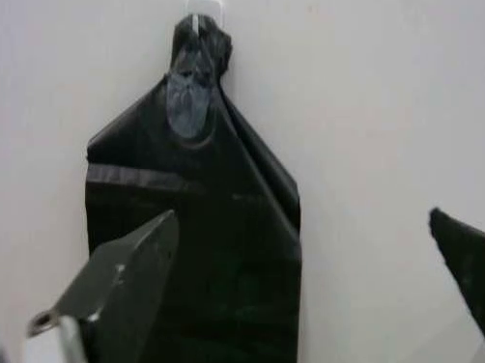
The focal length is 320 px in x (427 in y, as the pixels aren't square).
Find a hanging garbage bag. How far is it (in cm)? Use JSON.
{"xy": [206, 265], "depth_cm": 44.6}
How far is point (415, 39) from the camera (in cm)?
40.6
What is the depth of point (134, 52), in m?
0.437
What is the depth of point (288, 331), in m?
0.455
